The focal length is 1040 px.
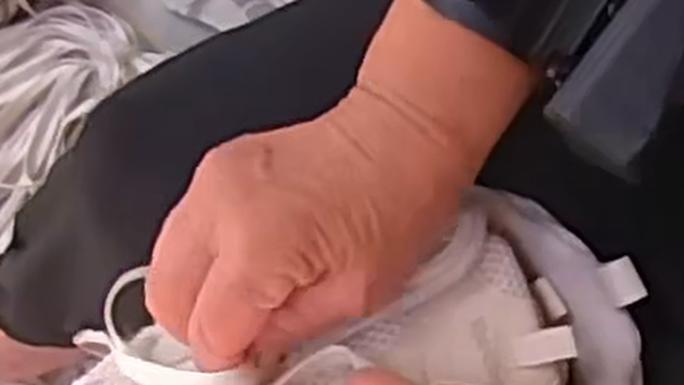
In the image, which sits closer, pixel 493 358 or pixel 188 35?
pixel 493 358

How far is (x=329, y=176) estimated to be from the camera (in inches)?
12.60

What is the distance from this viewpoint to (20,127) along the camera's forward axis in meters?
0.76

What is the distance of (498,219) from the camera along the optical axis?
1.286 ft

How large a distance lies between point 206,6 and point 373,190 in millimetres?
503

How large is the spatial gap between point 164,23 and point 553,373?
1.751ft

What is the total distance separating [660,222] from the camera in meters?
0.37

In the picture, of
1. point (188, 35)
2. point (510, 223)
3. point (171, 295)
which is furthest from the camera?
point (188, 35)

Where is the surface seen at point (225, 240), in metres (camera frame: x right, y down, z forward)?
(-0.035, 0.014, 0.315)

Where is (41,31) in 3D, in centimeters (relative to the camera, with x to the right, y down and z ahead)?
(-22.6, -12.1, 78.4)

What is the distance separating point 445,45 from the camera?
1.035 feet

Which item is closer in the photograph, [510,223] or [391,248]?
[391,248]

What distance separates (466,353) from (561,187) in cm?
7.7

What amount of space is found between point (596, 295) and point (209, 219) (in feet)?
0.47

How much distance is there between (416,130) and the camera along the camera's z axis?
321 mm

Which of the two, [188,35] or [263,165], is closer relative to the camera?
[263,165]

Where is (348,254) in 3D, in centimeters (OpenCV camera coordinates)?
(0.2, 1.9, 31.6)

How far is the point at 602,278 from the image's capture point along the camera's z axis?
0.37 meters

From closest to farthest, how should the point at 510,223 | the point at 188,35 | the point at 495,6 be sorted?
the point at 495,6 < the point at 510,223 < the point at 188,35

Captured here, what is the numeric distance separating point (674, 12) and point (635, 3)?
0.037 ft

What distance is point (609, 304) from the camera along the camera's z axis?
1.209ft

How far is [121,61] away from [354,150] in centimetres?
47.1

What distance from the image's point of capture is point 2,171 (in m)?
0.75
